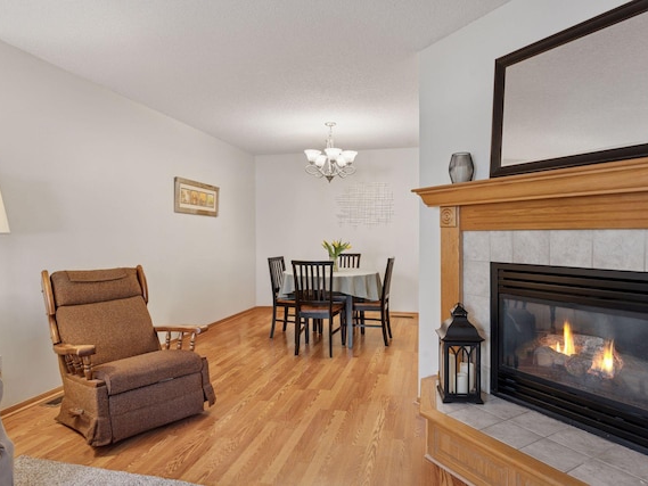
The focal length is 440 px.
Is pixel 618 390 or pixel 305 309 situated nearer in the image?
pixel 618 390

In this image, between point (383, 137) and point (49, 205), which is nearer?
point (49, 205)

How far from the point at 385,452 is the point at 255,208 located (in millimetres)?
5089

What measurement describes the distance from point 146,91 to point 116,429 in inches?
110

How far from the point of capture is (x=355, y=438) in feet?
8.19

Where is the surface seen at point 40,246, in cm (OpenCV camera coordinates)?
(-204, 2, 319)

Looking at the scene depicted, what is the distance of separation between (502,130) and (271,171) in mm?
4920

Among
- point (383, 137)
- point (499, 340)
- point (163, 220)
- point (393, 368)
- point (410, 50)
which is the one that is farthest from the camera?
point (383, 137)

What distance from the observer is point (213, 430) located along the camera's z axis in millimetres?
2623

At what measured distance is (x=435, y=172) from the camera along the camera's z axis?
9.28ft

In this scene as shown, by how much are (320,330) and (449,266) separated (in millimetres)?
2744

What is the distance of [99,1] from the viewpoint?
2.37m

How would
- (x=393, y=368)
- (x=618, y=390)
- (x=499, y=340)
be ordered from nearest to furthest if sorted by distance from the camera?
(x=618, y=390), (x=499, y=340), (x=393, y=368)

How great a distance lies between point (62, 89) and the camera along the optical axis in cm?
338

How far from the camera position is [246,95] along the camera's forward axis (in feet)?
12.9

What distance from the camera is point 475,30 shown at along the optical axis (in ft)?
8.41

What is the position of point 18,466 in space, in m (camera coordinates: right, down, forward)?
(-1.51, 1.10, 2.20)

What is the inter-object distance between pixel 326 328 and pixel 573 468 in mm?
4034

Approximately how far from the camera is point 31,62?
10.2ft

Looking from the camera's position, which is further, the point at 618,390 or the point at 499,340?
the point at 499,340

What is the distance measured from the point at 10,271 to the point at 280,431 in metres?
2.09

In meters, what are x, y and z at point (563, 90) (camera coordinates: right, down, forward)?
(1.12, -0.71, 2.03)

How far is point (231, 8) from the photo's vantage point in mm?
2429
